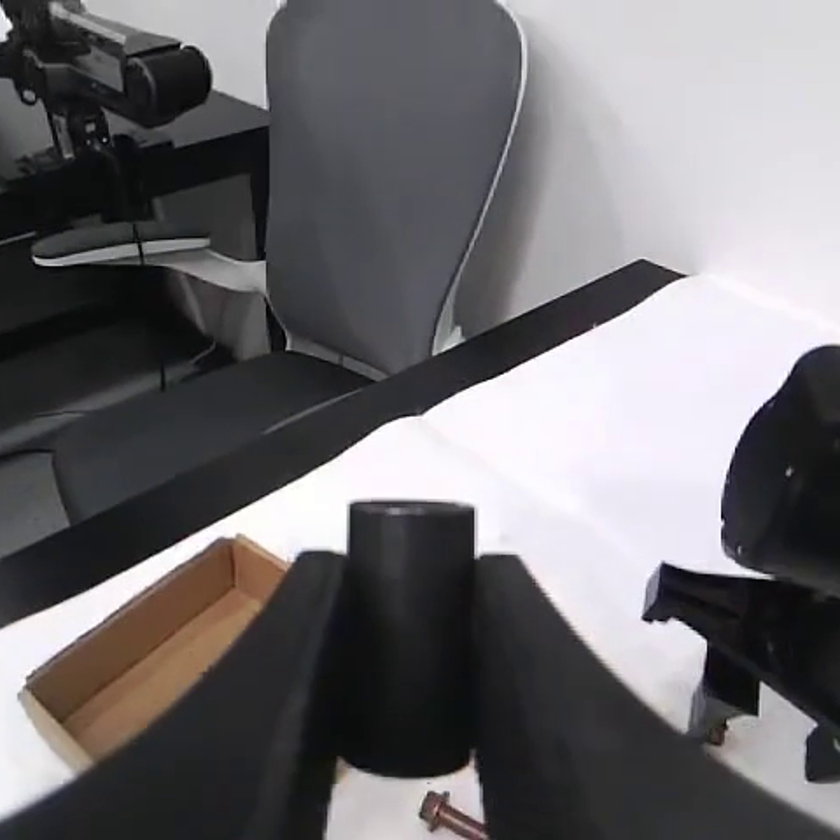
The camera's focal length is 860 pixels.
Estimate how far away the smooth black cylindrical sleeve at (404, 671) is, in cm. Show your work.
Physical span ≈ 3.3 cm
Edge pixels: (403, 777), (406, 501)
Span in pixels = √((406 - 403)² + (777 - 501)²) = 276 px
Depth = focal length × physical span / span in pixels = 860 × 3.3 / 276 = 10.3 cm
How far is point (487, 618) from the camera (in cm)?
10.1
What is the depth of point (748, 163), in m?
0.841
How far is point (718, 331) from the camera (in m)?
0.827
